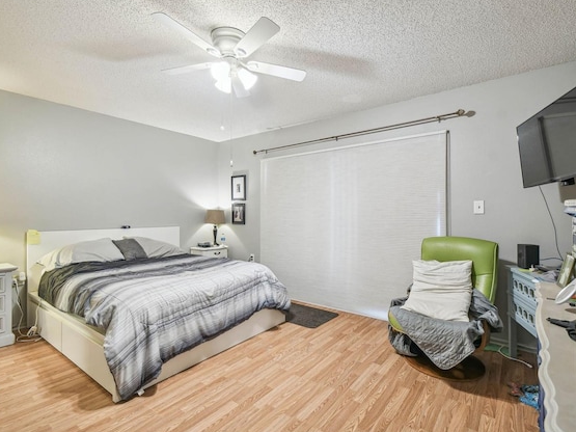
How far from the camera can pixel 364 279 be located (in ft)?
11.4

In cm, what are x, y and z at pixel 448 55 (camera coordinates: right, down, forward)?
(128, -127, 226)

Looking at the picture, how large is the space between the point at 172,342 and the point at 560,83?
3.73 meters

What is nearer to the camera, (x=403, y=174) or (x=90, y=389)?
(x=90, y=389)

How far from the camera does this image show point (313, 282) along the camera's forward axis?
398cm

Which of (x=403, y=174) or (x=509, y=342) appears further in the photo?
(x=403, y=174)

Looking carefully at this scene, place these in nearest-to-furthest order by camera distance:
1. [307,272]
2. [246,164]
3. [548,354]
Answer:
[548,354]
[307,272]
[246,164]

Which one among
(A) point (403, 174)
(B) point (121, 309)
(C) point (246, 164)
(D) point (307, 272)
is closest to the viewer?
(B) point (121, 309)

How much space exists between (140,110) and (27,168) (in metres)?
1.31

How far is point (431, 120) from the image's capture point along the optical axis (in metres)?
3.01

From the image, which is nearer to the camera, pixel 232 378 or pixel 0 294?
pixel 232 378

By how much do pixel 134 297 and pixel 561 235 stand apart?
3.41 metres

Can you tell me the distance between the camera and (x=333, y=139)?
12.4 feet

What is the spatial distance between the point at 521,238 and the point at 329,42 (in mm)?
2345

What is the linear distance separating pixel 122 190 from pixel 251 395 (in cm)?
321

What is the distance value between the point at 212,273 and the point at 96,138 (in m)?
2.45

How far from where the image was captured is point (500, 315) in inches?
103

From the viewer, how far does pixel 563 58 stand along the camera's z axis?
2259 millimetres

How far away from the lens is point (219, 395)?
2035mm

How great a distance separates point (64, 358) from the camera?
2.60 meters

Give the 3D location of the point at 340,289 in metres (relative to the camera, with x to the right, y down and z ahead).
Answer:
(0.68, 0.93, 3.70)

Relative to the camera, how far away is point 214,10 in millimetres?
1836

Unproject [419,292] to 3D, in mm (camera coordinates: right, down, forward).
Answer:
(1156, 667, 2516)
